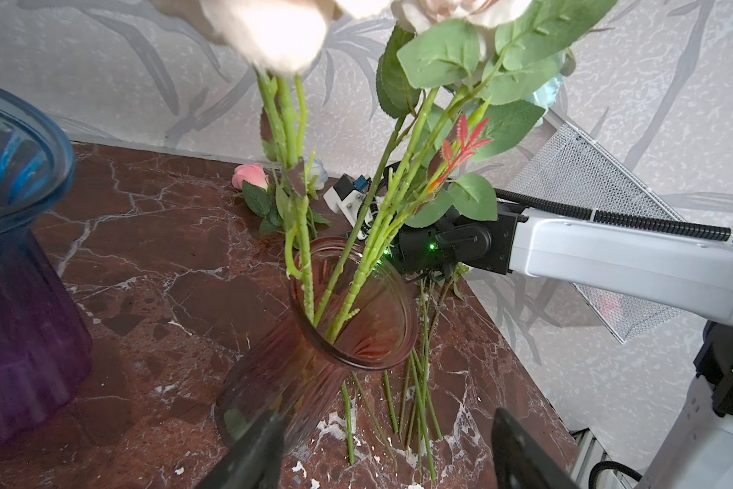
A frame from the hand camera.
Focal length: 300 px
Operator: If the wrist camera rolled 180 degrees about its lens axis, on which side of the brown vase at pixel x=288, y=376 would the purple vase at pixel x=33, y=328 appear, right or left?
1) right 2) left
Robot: 1
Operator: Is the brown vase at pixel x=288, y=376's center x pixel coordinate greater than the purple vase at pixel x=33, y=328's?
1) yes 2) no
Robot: 1
